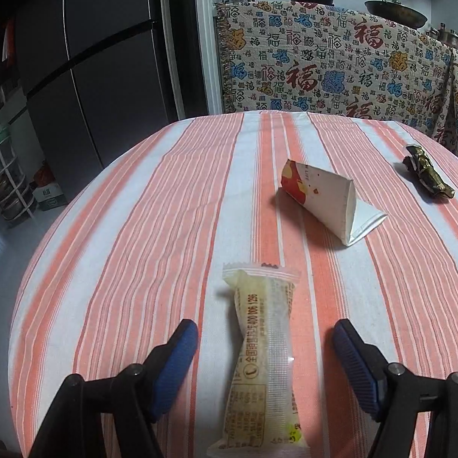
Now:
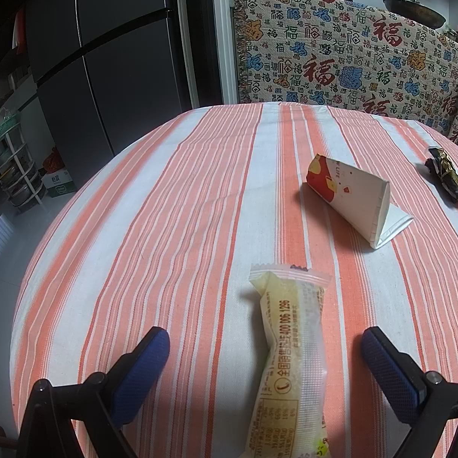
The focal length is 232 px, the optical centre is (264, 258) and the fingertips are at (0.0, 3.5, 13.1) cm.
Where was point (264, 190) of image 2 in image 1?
[242, 196]
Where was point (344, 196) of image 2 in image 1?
[314, 197]
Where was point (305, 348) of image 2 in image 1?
[272, 336]
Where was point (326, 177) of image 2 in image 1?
[297, 180]
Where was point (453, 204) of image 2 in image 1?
[432, 199]
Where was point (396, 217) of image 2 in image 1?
[368, 215]
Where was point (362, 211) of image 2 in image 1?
[331, 210]
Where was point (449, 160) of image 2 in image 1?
[427, 157]
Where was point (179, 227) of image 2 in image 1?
[163, 234]
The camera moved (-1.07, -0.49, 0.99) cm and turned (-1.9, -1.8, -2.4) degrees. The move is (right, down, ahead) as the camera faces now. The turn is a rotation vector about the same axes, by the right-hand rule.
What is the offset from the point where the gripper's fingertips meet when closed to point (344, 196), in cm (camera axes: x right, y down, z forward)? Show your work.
Match in image 1: (314, 197)
Lens distortion: too large to triangulate
Depth by eye ≈ 14.4 cm
Right of the camera ≈ 5.3 cm
Down from the camera ≈ -4.2 cm
From the fingertips = (right, down, depth) − fingertips = (5.3, -4.2, 14.4) − (0.0, 3.5, 13.1) = (5.3, -7.7, 1.3) cm
Between the fingers? no
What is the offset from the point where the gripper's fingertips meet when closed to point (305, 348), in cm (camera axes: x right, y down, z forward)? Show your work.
Match in image 1: (272, 336)
Lens distortion: too large to triangulate
Depth by eye ≈ 8.2 cm
Right of the camera ≈ 1.6 cm
Down from the camera ≈ 3.3 cm
From the fingertips = (right, down, depth) − fingertips = (1.6, 3.3, 8.2) − (0.0, 3.5, 13.1) = (1.6, -0.2, -4.9) cm
Between the fingers? maybe
